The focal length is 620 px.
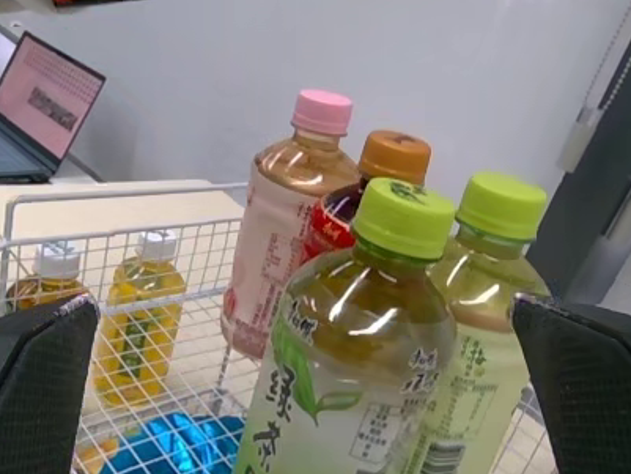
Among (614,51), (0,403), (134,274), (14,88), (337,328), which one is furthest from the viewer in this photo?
(14,88)

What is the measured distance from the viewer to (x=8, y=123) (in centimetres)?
120.7

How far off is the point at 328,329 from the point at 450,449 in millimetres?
90

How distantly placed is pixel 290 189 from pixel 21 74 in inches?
45.17

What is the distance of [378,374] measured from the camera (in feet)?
0.66

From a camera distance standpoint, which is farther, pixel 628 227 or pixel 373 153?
pixel 628 227

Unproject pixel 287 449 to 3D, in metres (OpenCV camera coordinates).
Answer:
(-0.011, 0.077, 0.220)

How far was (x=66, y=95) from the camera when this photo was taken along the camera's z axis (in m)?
1.16

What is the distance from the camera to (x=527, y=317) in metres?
0.10

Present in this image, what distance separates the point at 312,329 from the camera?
0.672ft

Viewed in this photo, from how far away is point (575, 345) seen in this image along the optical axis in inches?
3.48

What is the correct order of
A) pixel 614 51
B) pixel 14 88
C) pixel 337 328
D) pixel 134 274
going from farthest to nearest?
pixel 14 88
pixel 614 51
pixel 134 274
pixel 337 328

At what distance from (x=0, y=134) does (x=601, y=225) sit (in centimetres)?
108.2

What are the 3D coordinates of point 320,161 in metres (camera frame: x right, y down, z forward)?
(0.001, -0.038, 0.315)

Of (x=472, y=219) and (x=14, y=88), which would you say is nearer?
(x=472, y=219)

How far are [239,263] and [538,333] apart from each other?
254 millimetres

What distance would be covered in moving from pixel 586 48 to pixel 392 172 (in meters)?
0.57

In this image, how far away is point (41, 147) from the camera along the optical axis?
1.14 m

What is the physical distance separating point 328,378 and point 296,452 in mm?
35

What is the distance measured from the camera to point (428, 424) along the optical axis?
0.25 metres

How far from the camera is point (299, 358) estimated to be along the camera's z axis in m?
0.21

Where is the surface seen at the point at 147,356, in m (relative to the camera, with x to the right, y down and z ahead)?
(-0.135, 0.096, 0.478)

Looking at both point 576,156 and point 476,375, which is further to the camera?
point 576,156
